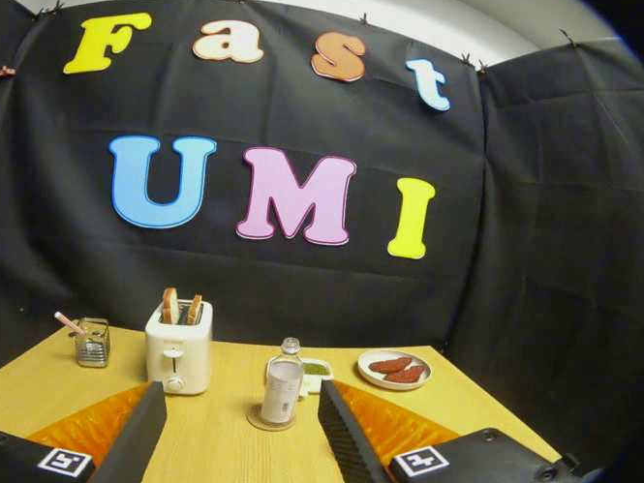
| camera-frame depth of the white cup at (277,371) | 46.8 centimeters |
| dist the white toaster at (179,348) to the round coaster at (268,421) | 22.5 centimeters |
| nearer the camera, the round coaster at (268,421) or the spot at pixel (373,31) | the round coaster at (268,421) |
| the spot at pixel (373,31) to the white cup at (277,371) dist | 141.9 centimeters |
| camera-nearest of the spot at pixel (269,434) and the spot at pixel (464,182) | the spot at pixel (269,434) |
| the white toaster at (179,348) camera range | 49.0 centimeters |
